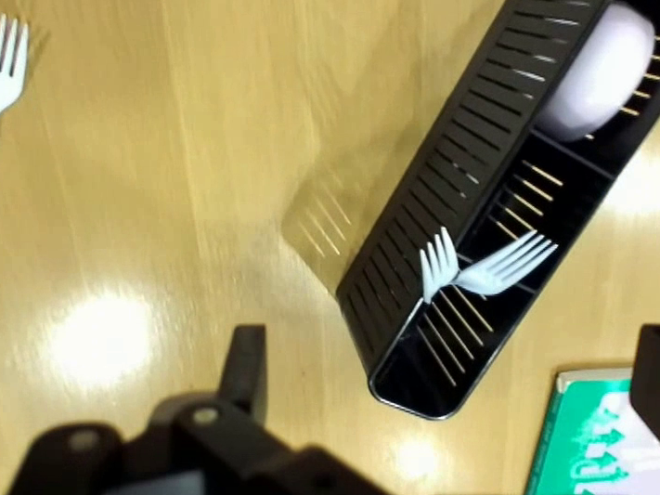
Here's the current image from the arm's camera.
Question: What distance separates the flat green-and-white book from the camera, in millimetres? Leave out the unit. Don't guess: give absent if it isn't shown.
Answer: 583

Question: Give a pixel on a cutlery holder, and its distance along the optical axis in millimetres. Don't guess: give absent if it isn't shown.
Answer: (477, 137), 382 millimetres

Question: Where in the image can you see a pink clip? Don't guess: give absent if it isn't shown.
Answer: absent

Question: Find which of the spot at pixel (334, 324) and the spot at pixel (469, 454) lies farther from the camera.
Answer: spot at pixel (469, 454)

